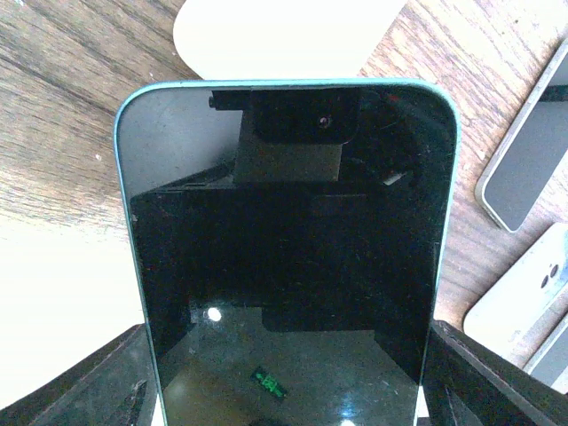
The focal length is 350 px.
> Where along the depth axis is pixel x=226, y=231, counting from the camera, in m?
Roughly 0.079 metres.
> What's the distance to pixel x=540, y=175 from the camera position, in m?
Roughly 0.280 metres.
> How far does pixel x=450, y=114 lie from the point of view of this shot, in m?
Roughly 0.071 metres.
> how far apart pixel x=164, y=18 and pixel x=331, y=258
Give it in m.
Roughly 0.118 metres.
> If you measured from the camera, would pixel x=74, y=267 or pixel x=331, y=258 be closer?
Pixel x=331, y=258.
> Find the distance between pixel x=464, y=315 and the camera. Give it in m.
Roughly 0.294 metres.
